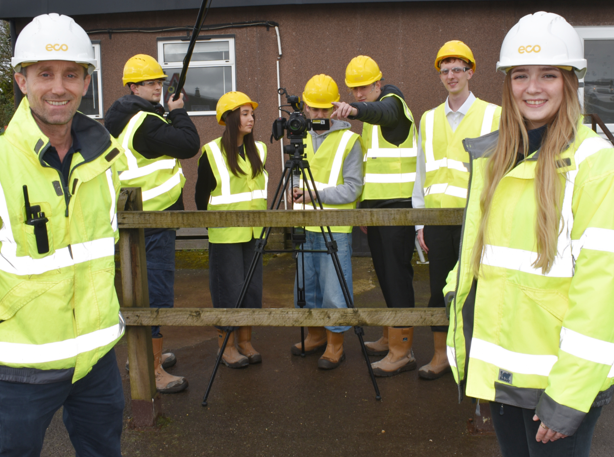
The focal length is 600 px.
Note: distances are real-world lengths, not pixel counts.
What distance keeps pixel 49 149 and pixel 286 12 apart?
713cm

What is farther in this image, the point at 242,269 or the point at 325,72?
the point at 325,72

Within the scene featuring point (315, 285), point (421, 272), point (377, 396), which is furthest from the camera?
point (421, 272)

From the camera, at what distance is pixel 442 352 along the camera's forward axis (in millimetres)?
4186

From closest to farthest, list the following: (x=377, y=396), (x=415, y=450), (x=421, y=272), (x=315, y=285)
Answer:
1. (x=415, y=450)
2. (x=377, y=396)
3. (x=315, y=285)
4. (x=421, y=272)

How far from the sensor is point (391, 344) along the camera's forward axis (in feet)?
14.3

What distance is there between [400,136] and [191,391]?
2310 mm

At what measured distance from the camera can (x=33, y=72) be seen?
2079 mm

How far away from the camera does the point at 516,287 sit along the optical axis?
181cm

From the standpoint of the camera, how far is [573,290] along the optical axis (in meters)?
1.65

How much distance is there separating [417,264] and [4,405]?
636 centimetres

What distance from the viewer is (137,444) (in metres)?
3.29

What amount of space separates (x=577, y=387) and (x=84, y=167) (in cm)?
170

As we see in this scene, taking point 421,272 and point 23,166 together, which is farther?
point 421,272

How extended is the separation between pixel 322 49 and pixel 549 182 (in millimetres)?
7376

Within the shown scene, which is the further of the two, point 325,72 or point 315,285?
point 325,72

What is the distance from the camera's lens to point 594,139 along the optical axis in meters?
1.76

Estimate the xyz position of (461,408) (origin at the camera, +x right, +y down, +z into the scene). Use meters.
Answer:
(0.94, 1.10, 3.72)

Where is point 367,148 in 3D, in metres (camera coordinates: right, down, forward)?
(0.46, -0.60, 4.55)

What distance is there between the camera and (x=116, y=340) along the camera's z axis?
7.34 ft

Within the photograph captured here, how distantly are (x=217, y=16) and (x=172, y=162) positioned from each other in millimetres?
5273

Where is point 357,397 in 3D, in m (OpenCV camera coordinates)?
(0.32, 1.08, 3.89)

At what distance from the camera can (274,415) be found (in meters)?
3.64
